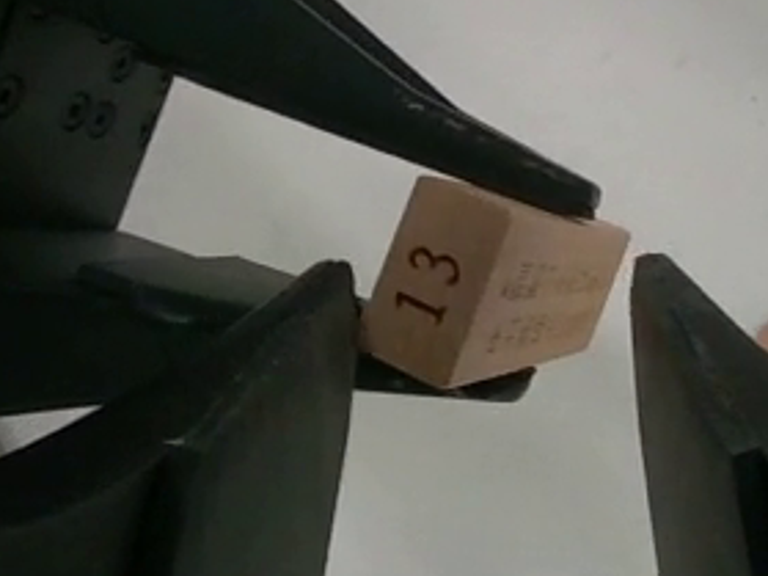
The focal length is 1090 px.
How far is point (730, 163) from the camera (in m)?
0.413
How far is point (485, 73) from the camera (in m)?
0.475
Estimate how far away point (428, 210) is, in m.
0.147
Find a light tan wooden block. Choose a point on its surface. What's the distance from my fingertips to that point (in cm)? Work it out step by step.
Where the fingertips would meet: pixel (493, 281), depth: about 14.9 cm
Light tan wooden block: pixel (491, 285), depth: about 14.7 cm
Ahead = object depth - fingertip depth = 14.7 - 14.9 = -0.2 cm
Right of the fingertips: about 0.0 cm
Down from the fingertips: about 0.0 cm
Total distance = sqrt(ahead^2 + right^2 + down^2) = sqrt((-0.2)^2 + 0.0^2 + 0.0^2) = 0.2 cm
